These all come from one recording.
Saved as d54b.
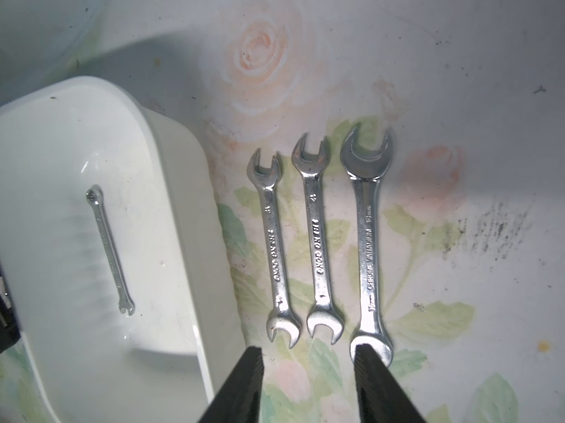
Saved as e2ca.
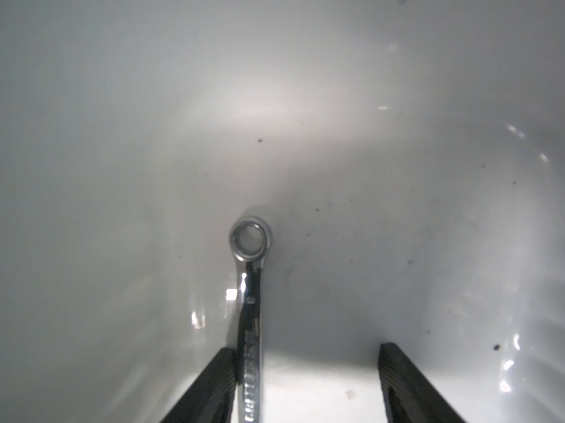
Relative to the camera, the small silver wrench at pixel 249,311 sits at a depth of 91 mm.
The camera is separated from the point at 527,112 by 72 mm.
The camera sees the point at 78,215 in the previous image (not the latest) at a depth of 250 mm.
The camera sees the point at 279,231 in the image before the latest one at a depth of 194 mm.
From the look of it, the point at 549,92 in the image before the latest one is 129 mm from the camera.
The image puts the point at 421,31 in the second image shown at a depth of 70 mm.
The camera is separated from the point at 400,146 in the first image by 158 mm.
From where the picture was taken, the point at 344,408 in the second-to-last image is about 197 mm away.
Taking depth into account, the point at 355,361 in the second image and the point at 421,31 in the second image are 112 mm apart.
